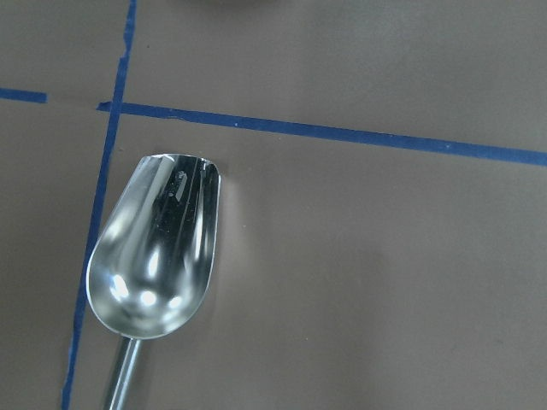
direct distance pixel (417, 306)–pixel (51, 109) (centimetres): 36.7
pixel (120, 318) depth estimate (centimetres): 30.3
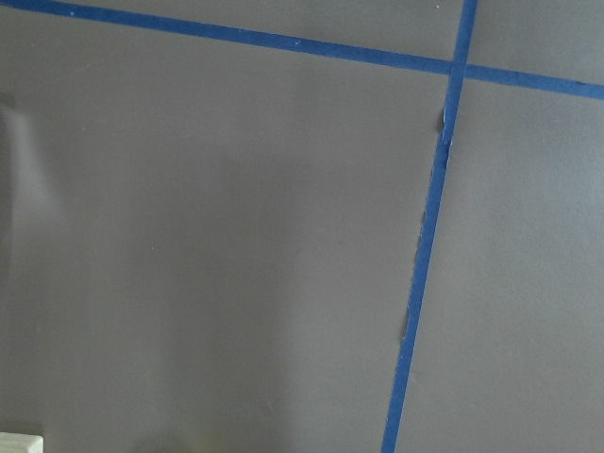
direct distance pixel (284, 23)–pixel (364, 271) (centimetres): 19.3
pixel (364, 271) depth estimate (centimetres): 32.8
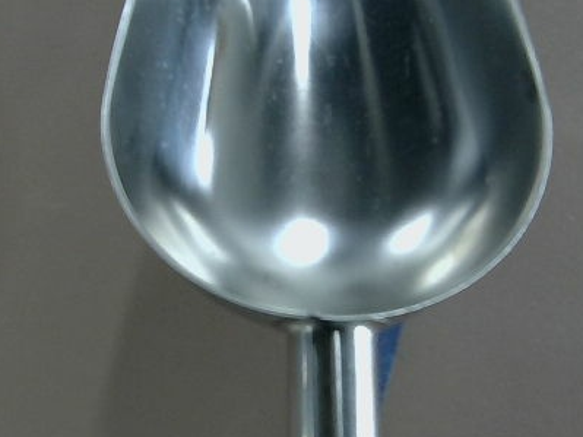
direct distance pixel (260, 37)–pixel (91, 9) (centimetres): 21.3
pixel (122, 105) depth estimate (centimetres): 13.2
